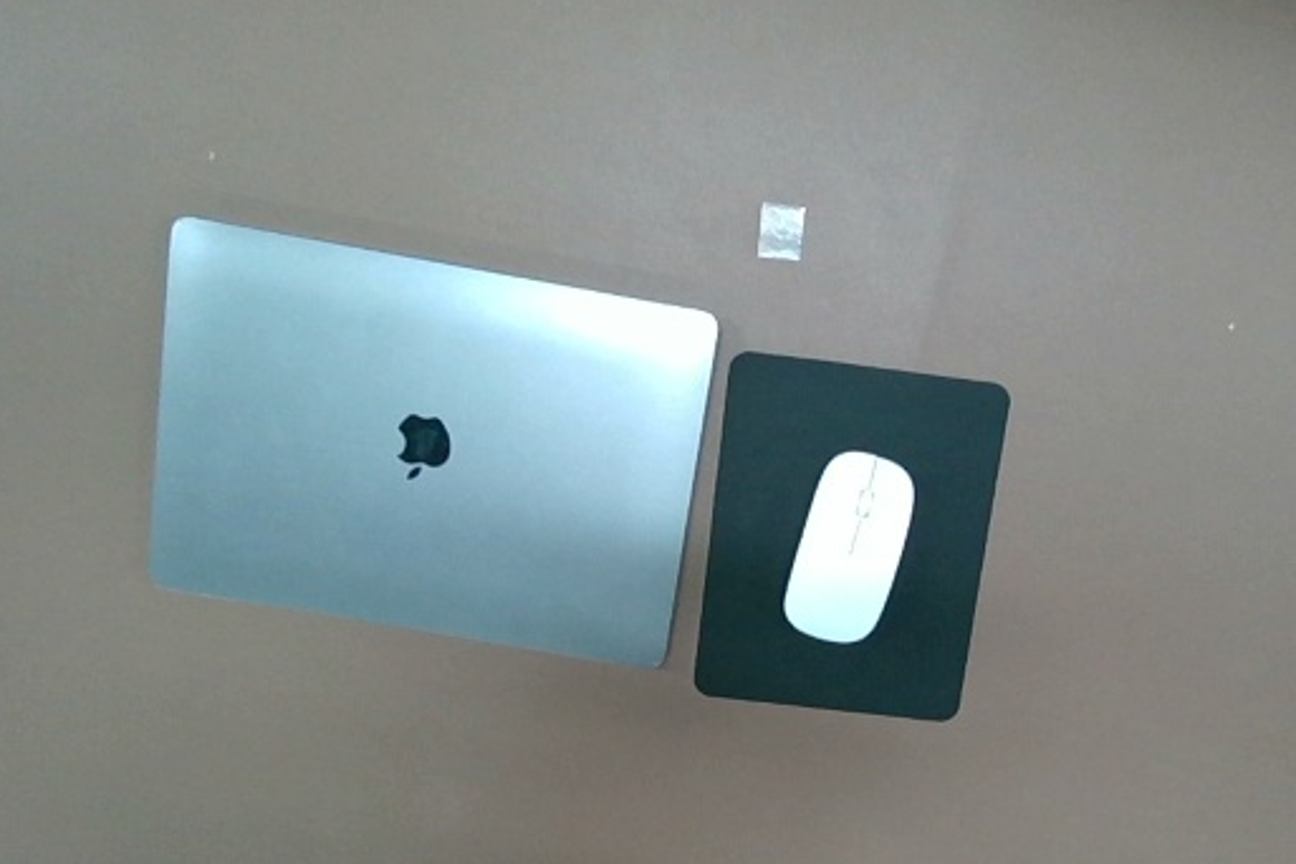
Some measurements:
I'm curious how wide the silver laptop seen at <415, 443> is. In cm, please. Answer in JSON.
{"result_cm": 21.0}
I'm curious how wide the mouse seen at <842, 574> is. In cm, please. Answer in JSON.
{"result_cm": 6.0}
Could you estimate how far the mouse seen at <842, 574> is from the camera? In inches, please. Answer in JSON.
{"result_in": 22.9}
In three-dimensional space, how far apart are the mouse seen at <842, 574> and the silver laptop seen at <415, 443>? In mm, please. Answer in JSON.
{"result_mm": 257}
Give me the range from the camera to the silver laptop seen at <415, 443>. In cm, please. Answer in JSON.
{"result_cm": 55.7}
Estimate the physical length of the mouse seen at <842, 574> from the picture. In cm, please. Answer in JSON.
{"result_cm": 11.5}
